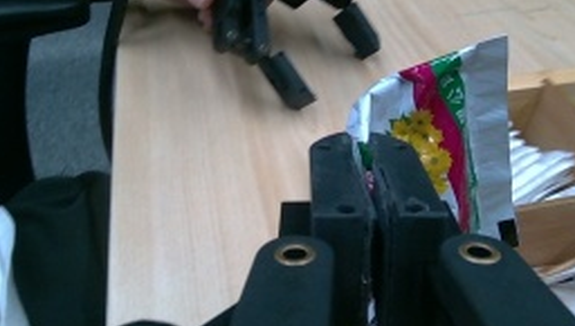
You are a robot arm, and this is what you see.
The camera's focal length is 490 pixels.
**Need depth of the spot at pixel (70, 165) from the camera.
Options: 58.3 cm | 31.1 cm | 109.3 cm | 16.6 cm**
109.3 cm

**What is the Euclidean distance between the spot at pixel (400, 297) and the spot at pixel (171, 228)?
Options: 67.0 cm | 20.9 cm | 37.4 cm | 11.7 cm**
20.9 cm

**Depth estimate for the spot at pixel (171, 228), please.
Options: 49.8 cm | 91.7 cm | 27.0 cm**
27.0 cm

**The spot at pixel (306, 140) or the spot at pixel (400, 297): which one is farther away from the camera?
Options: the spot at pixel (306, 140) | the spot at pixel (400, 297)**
the spot at pixel (306, 140)

